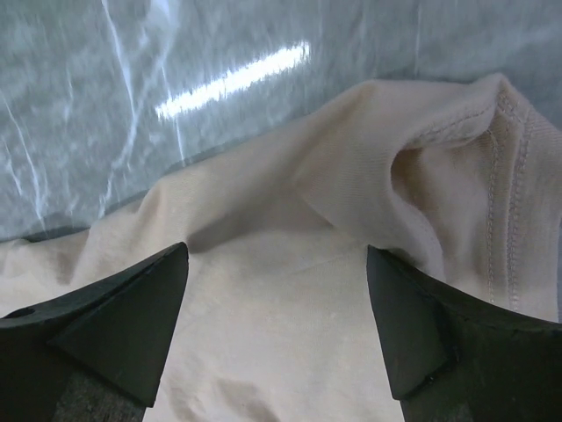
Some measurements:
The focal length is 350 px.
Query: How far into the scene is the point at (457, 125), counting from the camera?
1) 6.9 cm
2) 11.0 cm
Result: 2
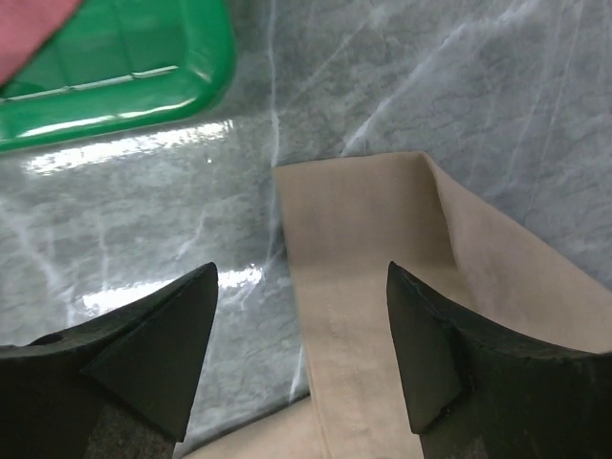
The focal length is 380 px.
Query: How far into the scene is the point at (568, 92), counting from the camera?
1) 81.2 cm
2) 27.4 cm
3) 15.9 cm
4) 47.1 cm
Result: 3
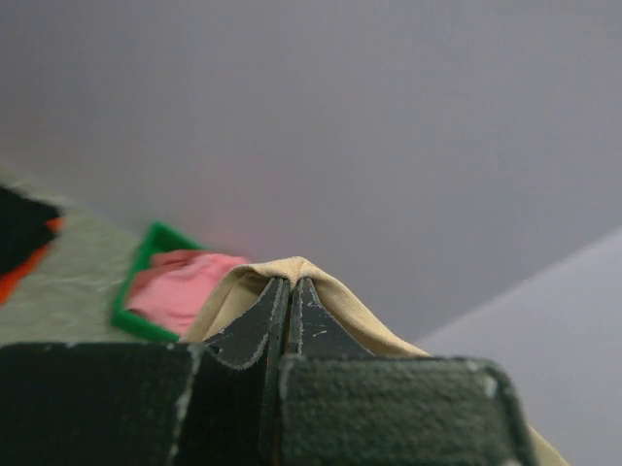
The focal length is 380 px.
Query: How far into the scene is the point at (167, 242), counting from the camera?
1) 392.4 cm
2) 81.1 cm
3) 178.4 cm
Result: 2
